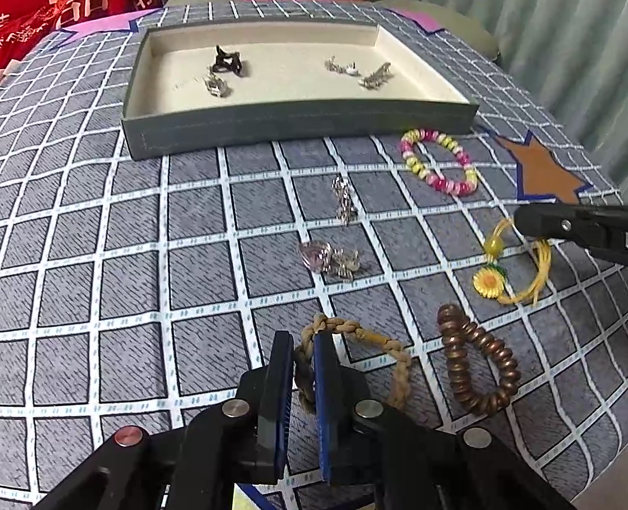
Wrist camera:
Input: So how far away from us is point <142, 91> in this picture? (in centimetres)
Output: 24.7
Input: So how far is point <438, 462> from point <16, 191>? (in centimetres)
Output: 29.2
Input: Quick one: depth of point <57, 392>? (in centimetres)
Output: 12.1
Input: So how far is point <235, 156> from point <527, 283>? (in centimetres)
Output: 21.6
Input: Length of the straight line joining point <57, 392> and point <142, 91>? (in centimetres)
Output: 24.3
